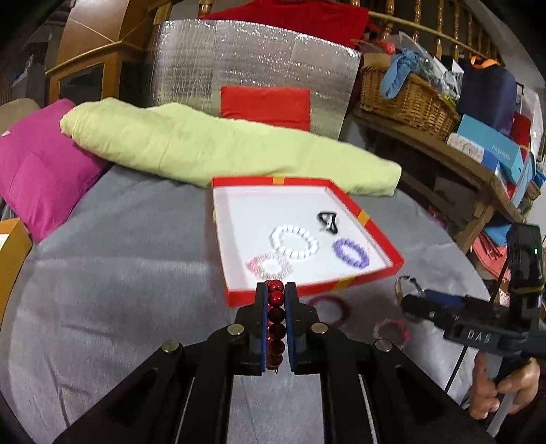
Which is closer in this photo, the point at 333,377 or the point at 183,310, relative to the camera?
the point at 333,377

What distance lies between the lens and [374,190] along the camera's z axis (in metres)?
0.53

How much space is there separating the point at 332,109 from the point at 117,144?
0.97m

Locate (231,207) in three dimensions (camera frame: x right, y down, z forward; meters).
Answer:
(-0.072, -0.047, 0.360)

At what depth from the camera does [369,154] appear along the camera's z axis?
546 mm

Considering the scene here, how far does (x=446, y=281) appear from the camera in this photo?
0.30m

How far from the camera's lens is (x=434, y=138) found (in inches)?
19.39

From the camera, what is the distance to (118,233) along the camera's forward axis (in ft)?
0.85

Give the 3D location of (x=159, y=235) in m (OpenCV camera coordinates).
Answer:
(-0.167, 0.002, 0.278)

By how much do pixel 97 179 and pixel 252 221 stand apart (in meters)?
0.38

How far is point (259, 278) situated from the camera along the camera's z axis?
9.77 inches

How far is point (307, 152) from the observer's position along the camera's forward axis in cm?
50.4

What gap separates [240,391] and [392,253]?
29.6 centimetres

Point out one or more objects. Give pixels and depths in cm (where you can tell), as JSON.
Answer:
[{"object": "red box", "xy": [307, 290], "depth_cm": 23.0}, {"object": "red bead bracelet", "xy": [275, 318]}, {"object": "wicker basket", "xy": [406, 96], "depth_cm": 53.7}]

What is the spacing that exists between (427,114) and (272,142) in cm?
65.0

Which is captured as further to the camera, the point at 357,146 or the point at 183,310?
the point at 357,146

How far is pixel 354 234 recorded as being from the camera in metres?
0.36

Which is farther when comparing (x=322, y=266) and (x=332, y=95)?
(x=332, y=95)
